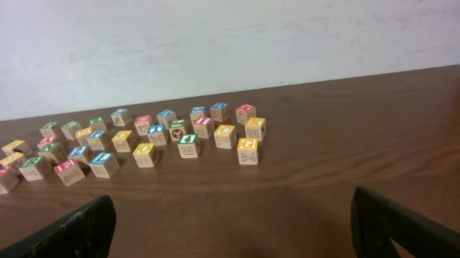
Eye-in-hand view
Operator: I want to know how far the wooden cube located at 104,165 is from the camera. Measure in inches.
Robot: It's about 14.6 inches away.
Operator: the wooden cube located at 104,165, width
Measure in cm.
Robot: I'd say 4.4 centimeters.
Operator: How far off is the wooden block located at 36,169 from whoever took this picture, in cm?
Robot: Looks like 39.7 centimeters.
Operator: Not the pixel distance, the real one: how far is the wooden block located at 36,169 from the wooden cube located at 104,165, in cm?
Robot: ~13.5 centimeters
